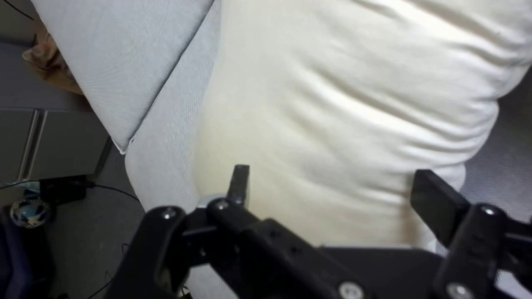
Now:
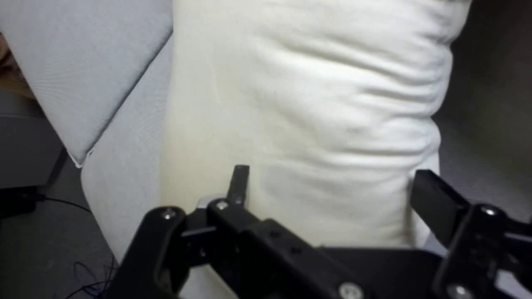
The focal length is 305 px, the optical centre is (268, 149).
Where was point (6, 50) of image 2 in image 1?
[55, 50]
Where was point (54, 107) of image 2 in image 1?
[99, 99]
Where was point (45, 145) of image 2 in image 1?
[91, 137]
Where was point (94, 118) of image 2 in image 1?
[134, 107]
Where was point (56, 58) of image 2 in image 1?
[98, 54]
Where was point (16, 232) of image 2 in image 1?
[71, 217]
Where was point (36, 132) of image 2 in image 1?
[83, 125]
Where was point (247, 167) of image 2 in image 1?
on the gripper
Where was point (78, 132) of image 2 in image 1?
[121, 122]
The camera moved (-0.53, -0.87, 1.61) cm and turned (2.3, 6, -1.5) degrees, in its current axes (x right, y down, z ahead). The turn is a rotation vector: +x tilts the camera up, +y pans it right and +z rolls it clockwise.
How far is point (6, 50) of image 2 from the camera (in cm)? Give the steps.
Match in image 1: (55, 50)
Lens distortion: small
With the camera's turn undone = (55, 50) rotated by (-2.3, -6, 1.5) degrees = (10, 49)
Disparity in x = 10 - 6 = 4 px, too small to triangulate
Depth: about 88.3 cm
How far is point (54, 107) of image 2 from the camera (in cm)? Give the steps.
Match in image 1: (99, 99)
Lens distortion: small
With the camera's turn undone = (99, 99) rotated by (-2.3, -6, 1.5) degrees = (57, 103)
Disparity in y = 103 - 107 = -4 px, too small to triangulate
Depth: about 60.1 cm
